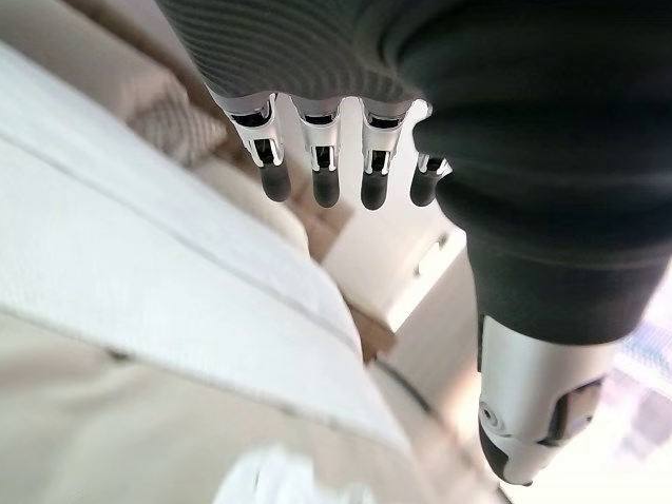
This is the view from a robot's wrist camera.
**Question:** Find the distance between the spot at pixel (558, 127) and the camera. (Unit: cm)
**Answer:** 4.8 centimeters

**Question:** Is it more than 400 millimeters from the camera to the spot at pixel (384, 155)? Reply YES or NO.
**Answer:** NO

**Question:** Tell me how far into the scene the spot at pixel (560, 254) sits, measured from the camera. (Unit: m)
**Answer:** 0.056 meters

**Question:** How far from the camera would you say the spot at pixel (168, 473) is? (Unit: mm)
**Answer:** 271 millimeters

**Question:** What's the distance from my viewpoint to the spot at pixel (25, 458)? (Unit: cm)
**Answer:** 21.7 centimeters

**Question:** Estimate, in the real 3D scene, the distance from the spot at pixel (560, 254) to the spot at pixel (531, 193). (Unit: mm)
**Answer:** 12 millimeters

